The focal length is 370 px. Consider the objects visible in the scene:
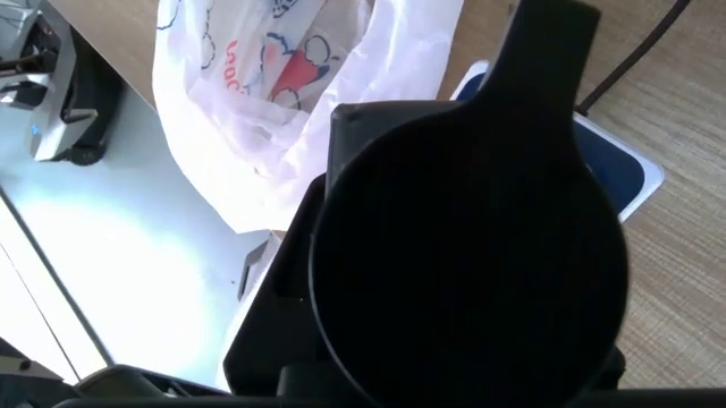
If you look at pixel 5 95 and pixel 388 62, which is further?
pixel 5 95

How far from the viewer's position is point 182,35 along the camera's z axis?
0.904 feet

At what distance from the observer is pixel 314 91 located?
0.299 meters

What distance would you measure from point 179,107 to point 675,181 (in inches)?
11.84

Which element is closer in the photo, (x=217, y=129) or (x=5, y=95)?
(x=217, y=129)

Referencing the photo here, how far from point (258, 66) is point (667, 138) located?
0.285 m

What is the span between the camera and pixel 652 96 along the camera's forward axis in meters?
0.197

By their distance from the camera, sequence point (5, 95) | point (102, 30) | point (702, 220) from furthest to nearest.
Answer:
point (5, 95), point (102, 30), point (702, 220)

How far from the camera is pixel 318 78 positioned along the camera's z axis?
30.0cm

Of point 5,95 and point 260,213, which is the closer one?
point 260,213

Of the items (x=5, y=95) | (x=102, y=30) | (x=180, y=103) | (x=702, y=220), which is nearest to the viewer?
(x=702, y=220)

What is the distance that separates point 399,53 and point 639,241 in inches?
6.49

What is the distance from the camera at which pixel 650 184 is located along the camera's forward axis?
14.5 centimetres

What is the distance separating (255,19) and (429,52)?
17.0cm

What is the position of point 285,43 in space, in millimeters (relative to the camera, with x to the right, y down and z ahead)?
(-66, -132, 309)

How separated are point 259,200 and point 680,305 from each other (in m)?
0.227

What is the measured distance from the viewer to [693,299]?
0.616 feet

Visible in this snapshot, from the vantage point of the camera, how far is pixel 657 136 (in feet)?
0.642

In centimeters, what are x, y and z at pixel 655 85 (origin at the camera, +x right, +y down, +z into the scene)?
(15.5, -6.1, 19.6)

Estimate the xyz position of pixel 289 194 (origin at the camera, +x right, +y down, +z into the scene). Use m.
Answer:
(-0.040, -0.004, 0.198)

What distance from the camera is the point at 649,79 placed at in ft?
0.650

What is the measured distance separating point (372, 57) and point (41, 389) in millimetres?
563

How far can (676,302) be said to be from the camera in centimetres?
19.1
